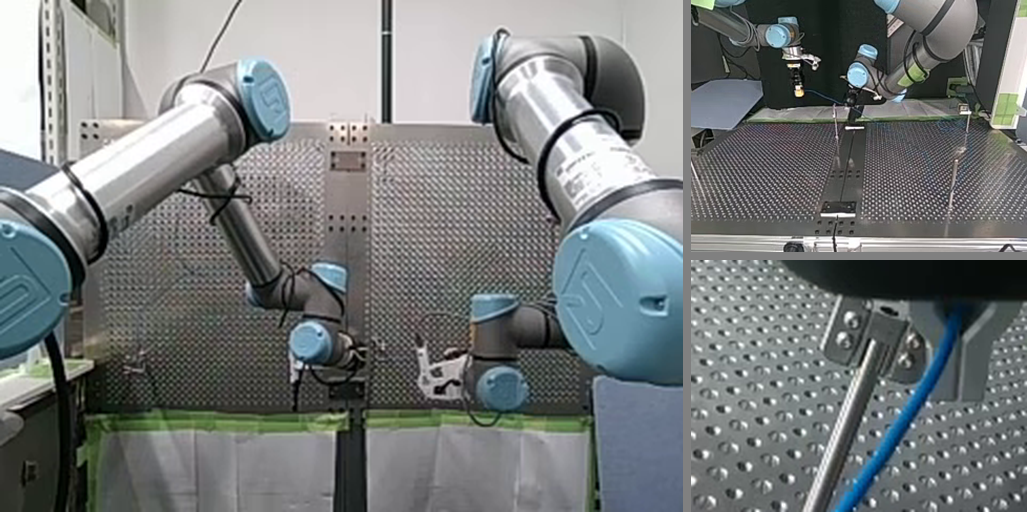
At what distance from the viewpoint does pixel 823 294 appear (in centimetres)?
52.3

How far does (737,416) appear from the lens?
352 millimetres

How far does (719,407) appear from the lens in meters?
0.355

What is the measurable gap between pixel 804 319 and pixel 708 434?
16.4 centimetres

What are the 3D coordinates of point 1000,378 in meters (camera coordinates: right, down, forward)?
(0.104, -0.006, 0.496)

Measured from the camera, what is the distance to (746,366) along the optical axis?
0.395 metres

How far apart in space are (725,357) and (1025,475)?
0.185 meters

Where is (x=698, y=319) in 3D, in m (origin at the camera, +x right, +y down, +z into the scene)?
(-0.098, -0.041, 0.428)

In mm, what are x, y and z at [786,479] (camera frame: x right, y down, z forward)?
(-33, 43, 325)

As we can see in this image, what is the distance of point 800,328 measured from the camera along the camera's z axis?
0.463 meters

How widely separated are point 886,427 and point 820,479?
0.164 metres

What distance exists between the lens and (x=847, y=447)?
0.224 m

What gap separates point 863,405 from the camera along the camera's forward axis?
215 mm

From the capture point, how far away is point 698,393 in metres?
0.359

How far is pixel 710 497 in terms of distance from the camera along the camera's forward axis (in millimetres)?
296

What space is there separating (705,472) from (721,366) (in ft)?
0.306
